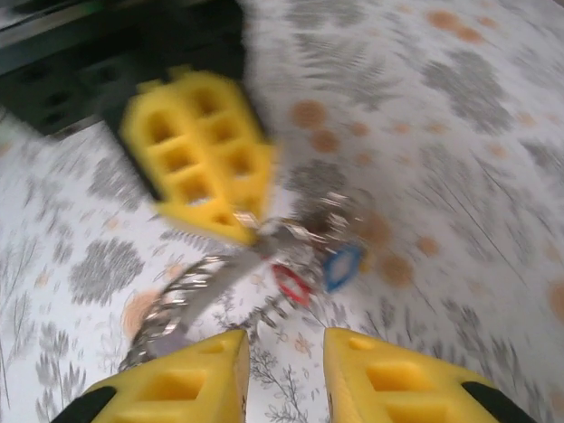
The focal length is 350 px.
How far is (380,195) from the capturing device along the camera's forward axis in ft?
1.07

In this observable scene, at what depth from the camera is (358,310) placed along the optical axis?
278 mm

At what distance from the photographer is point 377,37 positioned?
0.44 m

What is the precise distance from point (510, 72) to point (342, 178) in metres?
0.25

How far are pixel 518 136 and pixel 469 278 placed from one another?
17.2 cm

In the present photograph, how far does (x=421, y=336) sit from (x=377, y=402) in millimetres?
237

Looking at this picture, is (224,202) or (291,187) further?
(291,187)

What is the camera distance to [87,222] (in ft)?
1.06

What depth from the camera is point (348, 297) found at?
0.930 feet

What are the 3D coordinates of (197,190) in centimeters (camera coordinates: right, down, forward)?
(-3.1, -0.8, 12.9)

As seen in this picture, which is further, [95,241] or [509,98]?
[509,98]

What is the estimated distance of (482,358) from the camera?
0.26m

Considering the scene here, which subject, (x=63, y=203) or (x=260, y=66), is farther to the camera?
(x=260, y=66)

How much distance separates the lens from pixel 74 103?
0.408 ft

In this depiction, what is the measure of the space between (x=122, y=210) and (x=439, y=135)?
321 mm

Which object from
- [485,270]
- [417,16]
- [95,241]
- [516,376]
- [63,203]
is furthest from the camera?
[417,16]

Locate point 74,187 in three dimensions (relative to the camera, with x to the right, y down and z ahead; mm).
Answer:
(-203, -23, 343)

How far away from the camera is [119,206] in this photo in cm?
33.1

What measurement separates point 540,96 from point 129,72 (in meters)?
0.43

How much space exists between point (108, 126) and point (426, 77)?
0.39m

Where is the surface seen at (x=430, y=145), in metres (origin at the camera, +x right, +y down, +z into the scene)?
(0.150, -0.067, 0.354)

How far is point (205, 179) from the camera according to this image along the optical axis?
125 millimetres

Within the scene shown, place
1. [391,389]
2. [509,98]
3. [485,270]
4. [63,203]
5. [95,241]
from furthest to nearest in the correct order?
[509,98] → [63,203] → [95,241] → [485,270] → [391,389]
